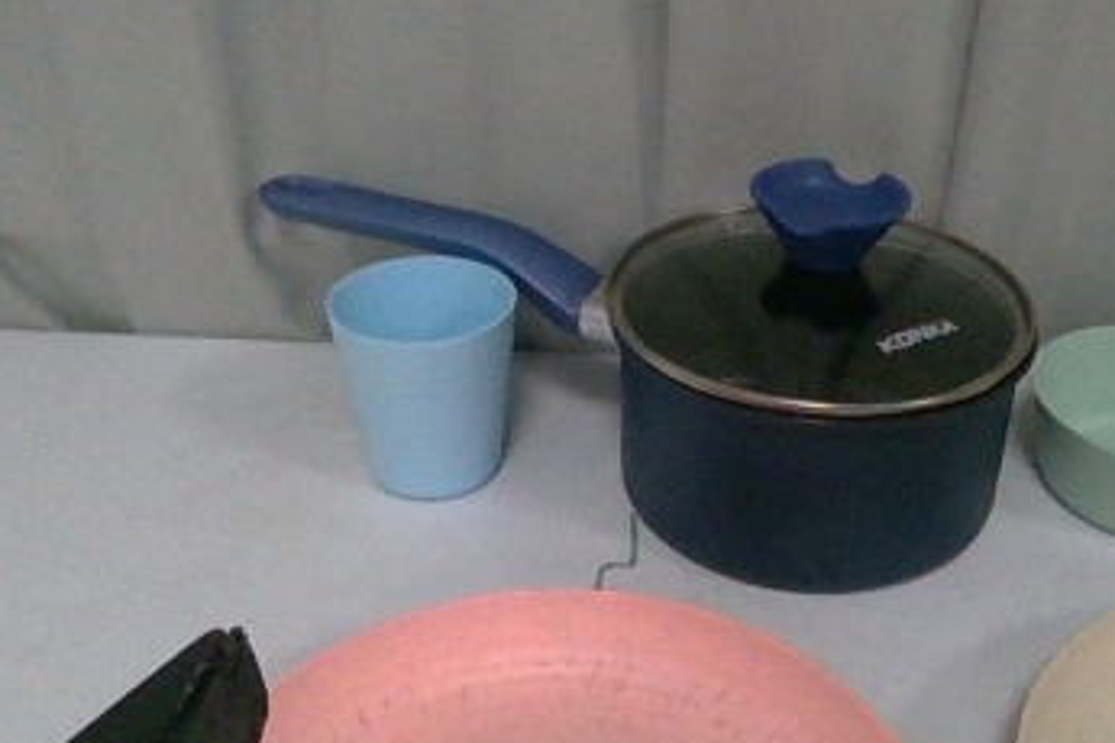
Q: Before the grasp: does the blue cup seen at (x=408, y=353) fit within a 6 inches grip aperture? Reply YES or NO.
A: YES
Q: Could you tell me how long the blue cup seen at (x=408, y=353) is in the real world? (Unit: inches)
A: 4.1 inches
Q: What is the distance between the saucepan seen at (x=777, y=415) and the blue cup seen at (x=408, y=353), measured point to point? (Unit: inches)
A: 5.8 inches
